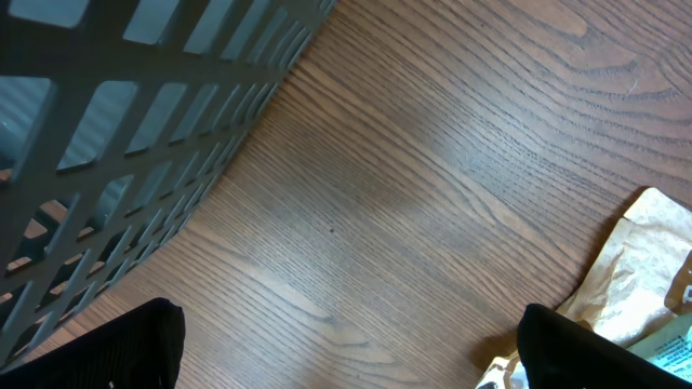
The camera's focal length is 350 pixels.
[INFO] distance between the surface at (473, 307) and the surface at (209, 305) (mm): 232
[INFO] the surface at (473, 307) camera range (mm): 284
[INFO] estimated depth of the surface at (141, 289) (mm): 328
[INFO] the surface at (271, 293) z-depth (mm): 308
